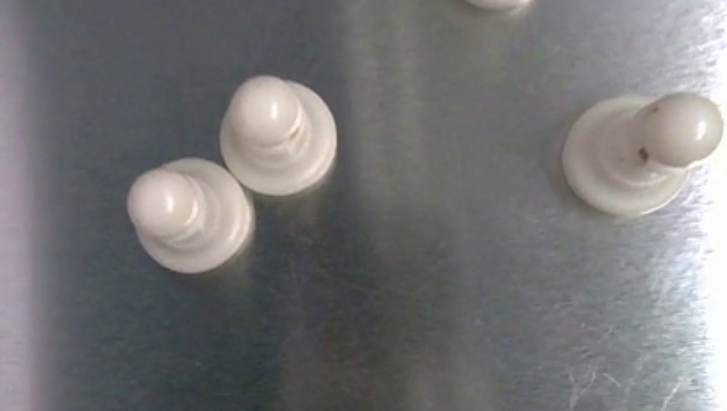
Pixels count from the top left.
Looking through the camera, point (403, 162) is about eleven centimetres away.
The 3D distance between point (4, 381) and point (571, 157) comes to nine centimetres.
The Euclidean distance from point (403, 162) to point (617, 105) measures three centimetres.
